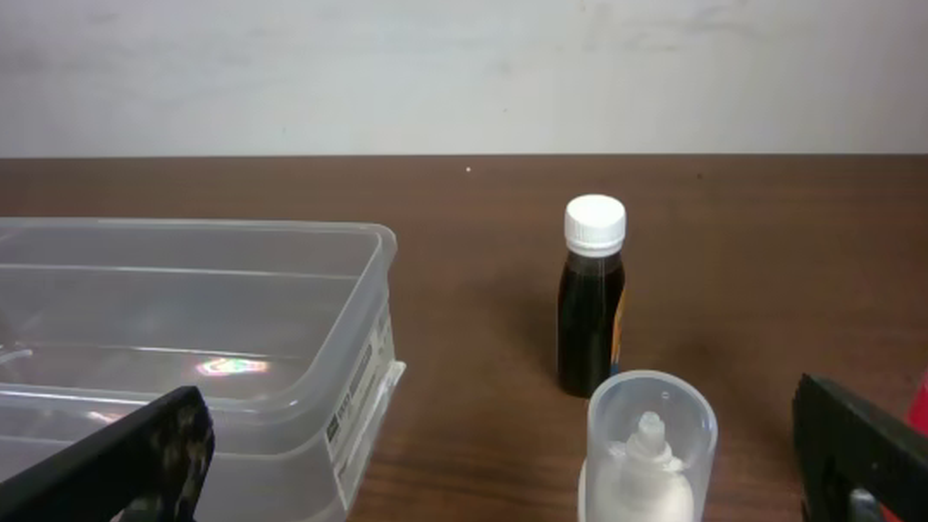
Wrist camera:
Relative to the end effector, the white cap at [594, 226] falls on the right.
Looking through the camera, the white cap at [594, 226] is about 27 cm away.
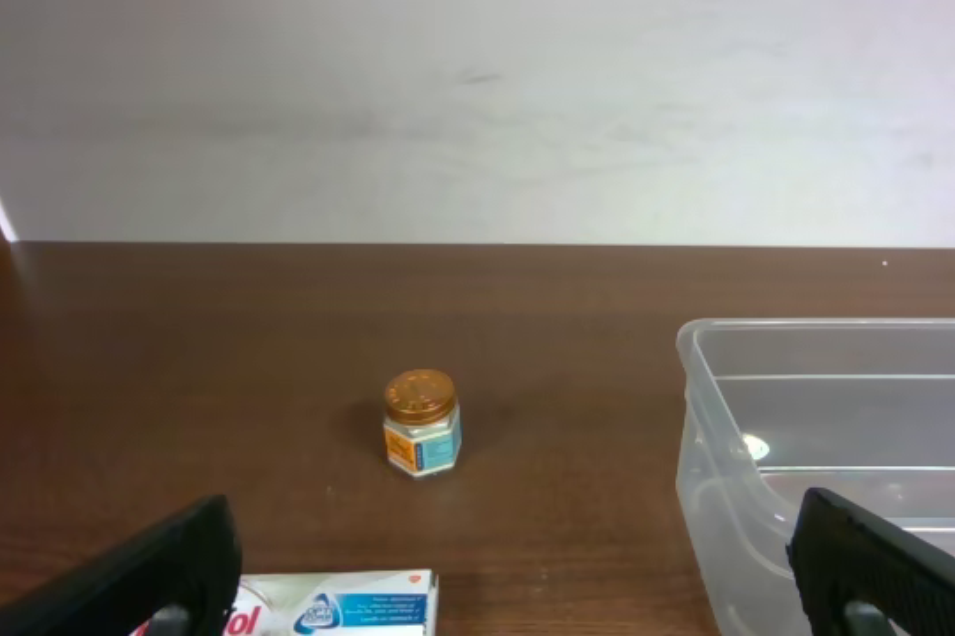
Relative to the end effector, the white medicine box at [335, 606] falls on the left.
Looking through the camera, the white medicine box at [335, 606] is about 23 cm away.
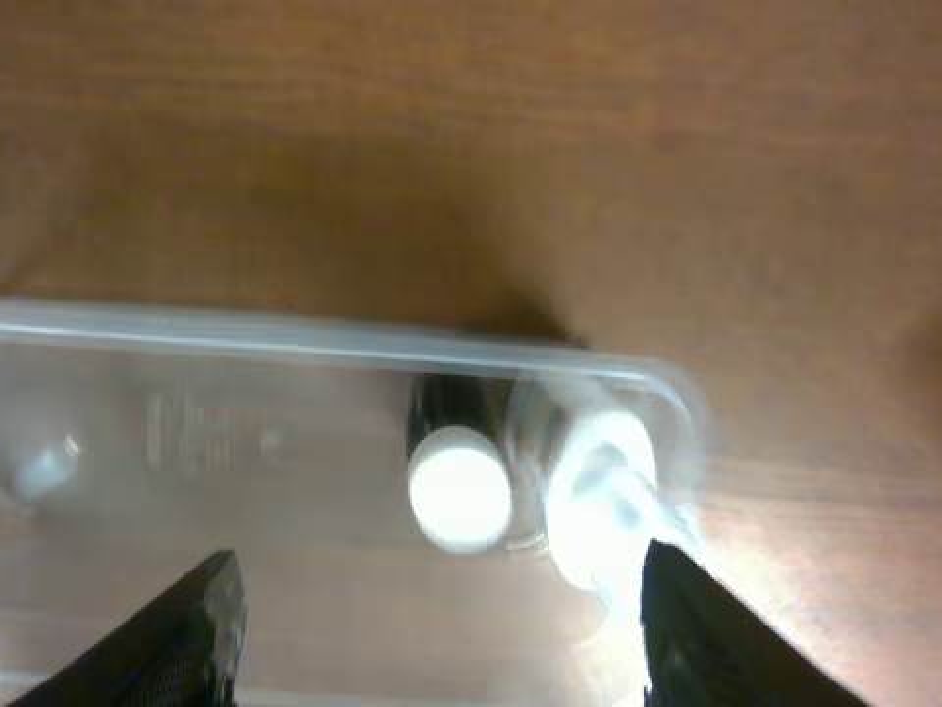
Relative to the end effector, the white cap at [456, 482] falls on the right.
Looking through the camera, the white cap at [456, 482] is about 19 cm away.
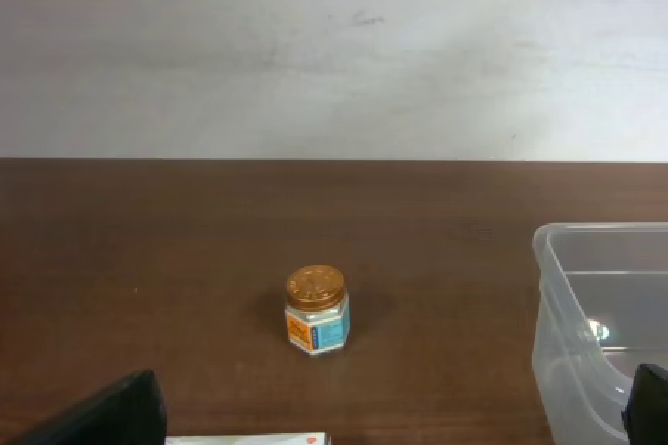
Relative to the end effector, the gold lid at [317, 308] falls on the left.
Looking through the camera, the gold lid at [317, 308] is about 32 cm away.
